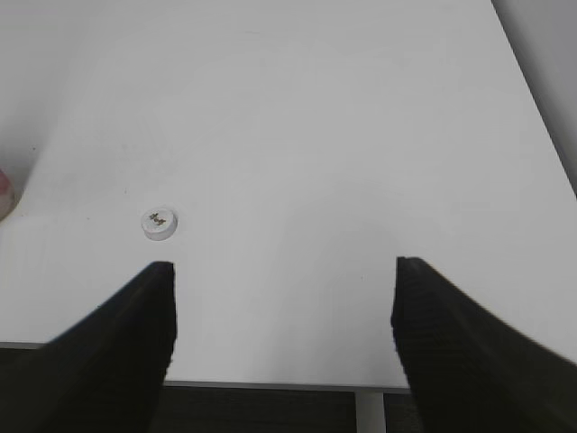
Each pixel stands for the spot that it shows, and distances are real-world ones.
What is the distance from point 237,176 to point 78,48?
29.7 cm

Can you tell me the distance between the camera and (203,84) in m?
0.51

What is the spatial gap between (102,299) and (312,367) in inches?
7.03

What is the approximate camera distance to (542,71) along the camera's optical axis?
0.53 m

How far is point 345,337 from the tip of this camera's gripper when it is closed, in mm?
236

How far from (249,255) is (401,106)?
0.785 feet

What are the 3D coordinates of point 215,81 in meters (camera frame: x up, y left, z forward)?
(0.138, 0.087, 0.516)

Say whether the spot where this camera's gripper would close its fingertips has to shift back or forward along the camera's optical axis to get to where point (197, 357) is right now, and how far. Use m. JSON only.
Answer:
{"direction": "forward", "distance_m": 0.212}

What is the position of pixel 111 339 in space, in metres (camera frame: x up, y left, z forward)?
(-0.025, 0.033, 0.081)

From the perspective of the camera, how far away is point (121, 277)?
37.4 cm

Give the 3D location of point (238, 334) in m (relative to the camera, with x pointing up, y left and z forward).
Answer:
(-0.104, 0.040, 0.343)

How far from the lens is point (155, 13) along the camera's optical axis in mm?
596

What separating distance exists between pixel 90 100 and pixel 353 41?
320 millimetres

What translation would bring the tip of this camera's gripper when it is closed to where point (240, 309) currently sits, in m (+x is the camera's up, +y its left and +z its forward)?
(-0.062, 0.039, 0.233)

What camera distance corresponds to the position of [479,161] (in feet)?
1.43

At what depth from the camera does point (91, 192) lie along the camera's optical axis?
1.402 ft

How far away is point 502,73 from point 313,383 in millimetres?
405

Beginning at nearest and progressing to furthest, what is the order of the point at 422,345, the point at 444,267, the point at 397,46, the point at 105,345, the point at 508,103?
the point at 105,345, the point at 422,345, the point at 444,267, the point at 508,103, the point at 397,46

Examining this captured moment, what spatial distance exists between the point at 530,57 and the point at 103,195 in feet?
1.72

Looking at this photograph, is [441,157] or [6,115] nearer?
[441,157]

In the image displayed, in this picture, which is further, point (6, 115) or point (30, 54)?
point (30, 54)

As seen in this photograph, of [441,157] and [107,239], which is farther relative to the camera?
[441,157]

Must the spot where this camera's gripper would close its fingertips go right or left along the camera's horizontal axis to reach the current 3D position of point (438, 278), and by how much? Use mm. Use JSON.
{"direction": "right", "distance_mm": 36}

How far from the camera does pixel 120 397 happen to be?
0.276ft

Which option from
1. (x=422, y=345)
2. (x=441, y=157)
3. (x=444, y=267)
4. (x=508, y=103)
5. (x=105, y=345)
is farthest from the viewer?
(x=508, y=103)

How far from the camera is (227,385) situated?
0.33m

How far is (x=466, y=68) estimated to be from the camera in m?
0.52
